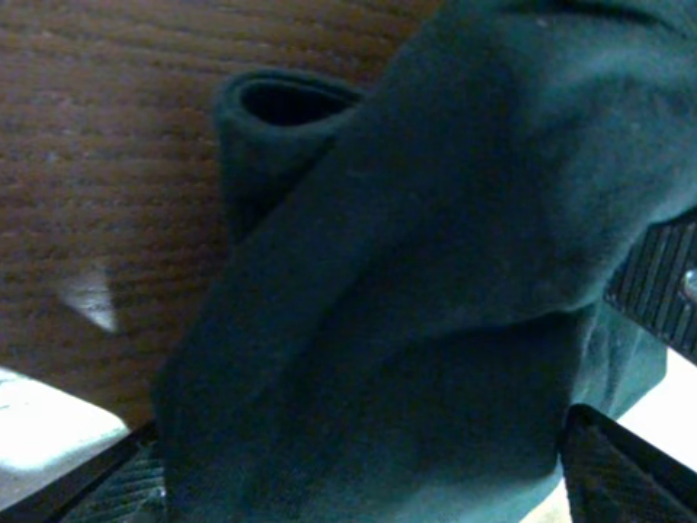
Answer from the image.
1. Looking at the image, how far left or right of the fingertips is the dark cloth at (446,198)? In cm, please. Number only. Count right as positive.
1.3
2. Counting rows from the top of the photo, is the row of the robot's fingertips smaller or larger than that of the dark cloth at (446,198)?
larger
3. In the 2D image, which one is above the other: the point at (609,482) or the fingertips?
the fingertips
